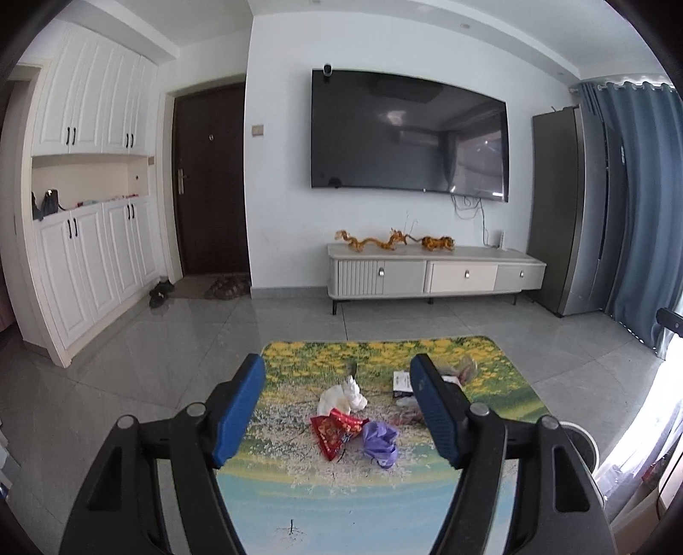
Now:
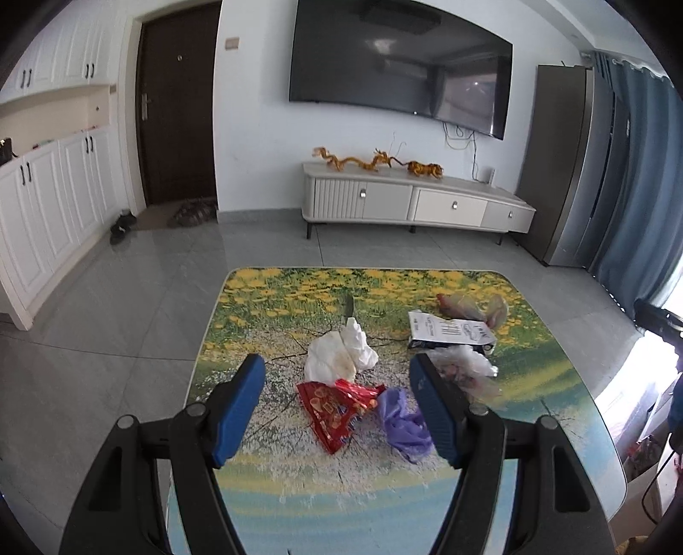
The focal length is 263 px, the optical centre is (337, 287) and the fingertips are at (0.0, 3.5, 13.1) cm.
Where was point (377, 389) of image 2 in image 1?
[363, 420]
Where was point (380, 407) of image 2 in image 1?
[363, 431]
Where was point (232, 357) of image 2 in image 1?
[268, 401]
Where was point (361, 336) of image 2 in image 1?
[354, 387]
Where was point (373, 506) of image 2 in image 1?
[354, 496]
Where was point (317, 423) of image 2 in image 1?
[322, 441]
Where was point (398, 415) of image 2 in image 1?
[376, 436]
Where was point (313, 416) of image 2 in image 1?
[320, 437]
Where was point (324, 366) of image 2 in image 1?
[330, 406]
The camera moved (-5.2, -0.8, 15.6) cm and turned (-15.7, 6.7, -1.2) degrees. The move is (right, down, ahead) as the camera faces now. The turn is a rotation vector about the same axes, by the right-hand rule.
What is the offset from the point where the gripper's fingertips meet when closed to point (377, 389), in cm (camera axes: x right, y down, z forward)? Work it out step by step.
Match in image 1: (363, 420)
Lens distortion: too large to triangulate
Depth by eye: about 26.9 cm
Right of the camera: about 4.4 cm
Down from the camera: about 11.1 cm
From the fingertips = (right, down, depth) - fingertips = (4.4, 11.1, 26.9) - (0.0, 3.5, 13.1) = (4.4, 7.6, 13.8) cm
Between the fingers? no
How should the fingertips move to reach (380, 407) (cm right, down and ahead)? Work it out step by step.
Match in image 1: (363, 431)
Lens distortion: too large to triangulate
Depth by eye: about 24.7 cm
Right of the camera: about 4.4 cm
Down from the camera: about 12.2 cm
From the fingertips = (right, down, depth) - fingertips = (4.4, 12.2, 24.7) - (0.0, 3.5, 13.1) = (4.4, 8.7, 11.6) cm
Between the fingers? no
